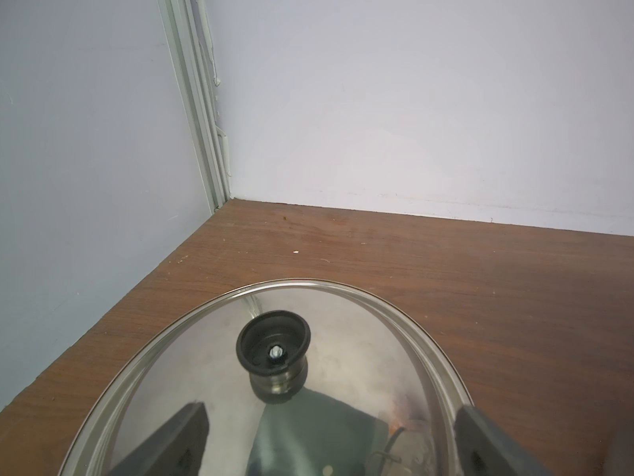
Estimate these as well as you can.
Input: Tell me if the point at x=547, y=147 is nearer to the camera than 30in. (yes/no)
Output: yes
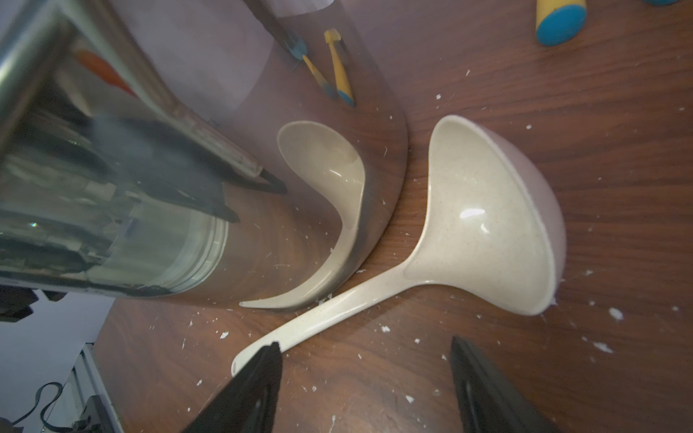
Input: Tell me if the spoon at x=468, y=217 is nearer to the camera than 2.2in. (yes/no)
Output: no
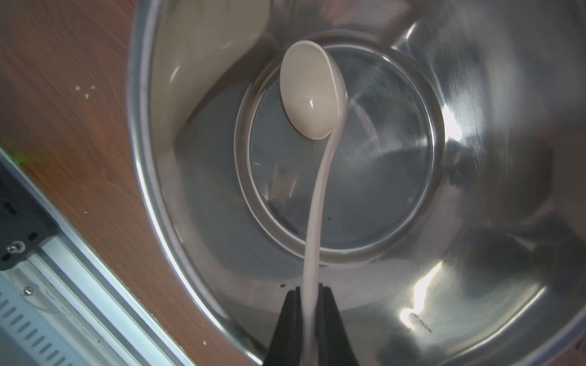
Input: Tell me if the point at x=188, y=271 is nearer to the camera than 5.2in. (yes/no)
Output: yes
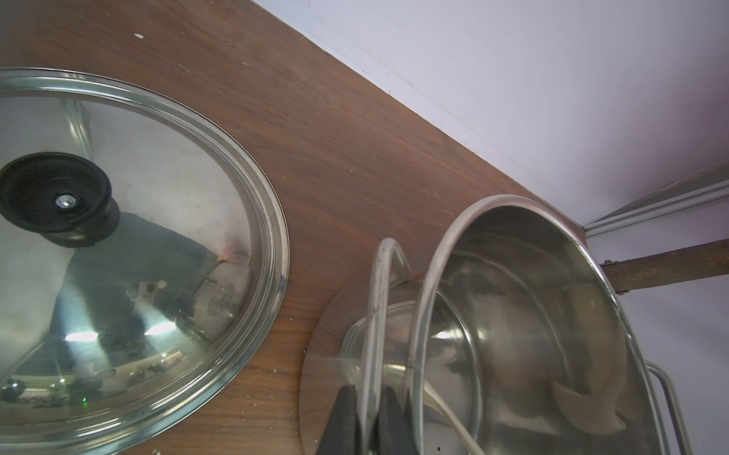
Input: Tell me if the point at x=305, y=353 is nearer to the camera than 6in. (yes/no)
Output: no
